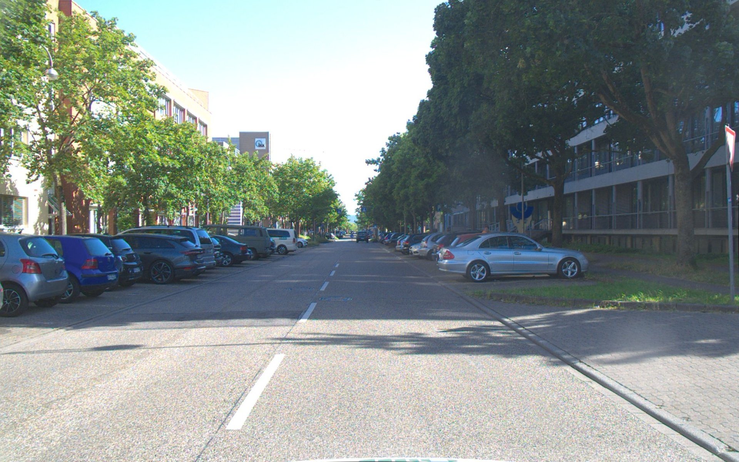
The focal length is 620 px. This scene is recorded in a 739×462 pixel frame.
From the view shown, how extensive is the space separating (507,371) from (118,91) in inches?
963

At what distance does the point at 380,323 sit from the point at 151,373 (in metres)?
4.62

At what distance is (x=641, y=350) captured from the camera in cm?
788

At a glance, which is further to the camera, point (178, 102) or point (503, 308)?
point (178, 102)

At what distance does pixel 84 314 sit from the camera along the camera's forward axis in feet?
39.8

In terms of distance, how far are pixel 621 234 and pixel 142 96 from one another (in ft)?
104

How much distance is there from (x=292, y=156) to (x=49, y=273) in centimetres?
6608

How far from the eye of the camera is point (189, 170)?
38.7 metres

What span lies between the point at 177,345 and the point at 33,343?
2322mm

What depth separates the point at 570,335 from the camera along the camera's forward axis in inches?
359

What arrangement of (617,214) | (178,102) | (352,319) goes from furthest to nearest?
(178,102) → (617,214) → (352,319)

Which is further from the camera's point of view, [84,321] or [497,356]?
[84,321]

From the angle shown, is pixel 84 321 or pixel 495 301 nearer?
pixel 84 321

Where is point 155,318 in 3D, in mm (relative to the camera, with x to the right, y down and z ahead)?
(-4094, 1611, 11570)

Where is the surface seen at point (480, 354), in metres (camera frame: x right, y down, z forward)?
(1.36, 1.56, 8.03)

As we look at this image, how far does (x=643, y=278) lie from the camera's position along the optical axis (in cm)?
1637

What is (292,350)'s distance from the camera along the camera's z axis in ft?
26.6

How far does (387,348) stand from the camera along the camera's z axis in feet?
27.3

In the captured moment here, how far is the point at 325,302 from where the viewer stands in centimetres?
1381

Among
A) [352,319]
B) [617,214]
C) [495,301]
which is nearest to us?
[352,319]

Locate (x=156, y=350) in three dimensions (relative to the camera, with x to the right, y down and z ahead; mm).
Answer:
(-2946, 1575, 8335)

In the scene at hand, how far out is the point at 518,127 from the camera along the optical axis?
65.2 ft

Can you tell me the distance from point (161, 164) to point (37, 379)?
2941 centimetres
